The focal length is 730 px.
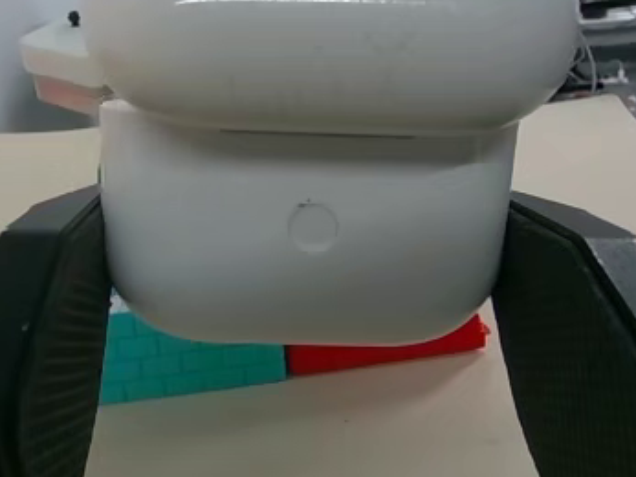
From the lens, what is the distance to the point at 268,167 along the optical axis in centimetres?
8.3

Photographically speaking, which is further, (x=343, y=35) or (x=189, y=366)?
(x=189, y=366)

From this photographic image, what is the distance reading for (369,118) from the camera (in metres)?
0.078

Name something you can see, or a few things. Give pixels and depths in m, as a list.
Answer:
- case (312, 134): 0.083 m

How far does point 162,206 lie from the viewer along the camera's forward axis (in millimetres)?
84

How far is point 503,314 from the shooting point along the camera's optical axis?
0.318ft

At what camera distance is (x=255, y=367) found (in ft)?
0.973

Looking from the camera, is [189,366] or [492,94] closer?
[492,94]

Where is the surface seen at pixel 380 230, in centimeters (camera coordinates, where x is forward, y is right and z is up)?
(8.5, 0.7, 0.1)

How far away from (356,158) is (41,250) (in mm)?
36

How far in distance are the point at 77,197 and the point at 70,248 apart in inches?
0.62

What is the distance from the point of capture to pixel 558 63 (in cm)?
7.7

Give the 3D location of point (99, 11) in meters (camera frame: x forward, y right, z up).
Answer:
(0.074, -0.023, 0.024)

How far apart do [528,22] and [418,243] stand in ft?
0.090

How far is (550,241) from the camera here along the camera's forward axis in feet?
0.270

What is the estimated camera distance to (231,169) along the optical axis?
83 millimetres

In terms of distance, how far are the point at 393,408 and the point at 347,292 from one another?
20.9 cm
